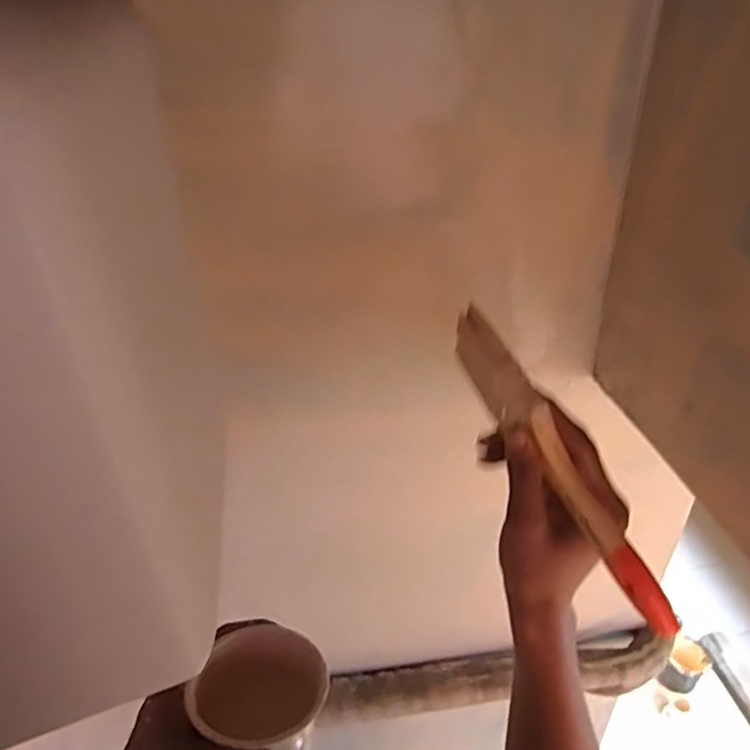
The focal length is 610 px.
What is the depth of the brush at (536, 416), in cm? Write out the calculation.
Edge pixels: (456, 324), (678, 627)
Actual size parallel to the image plane ~ 22.4 cm
Size in the image = sqrt((678 - 456)**2 + (627 - 324)**2) = 376 px
Distance from the camera = focal length * actual size / size in the image = 610 * 22.4 / 376 = 36.3 cm
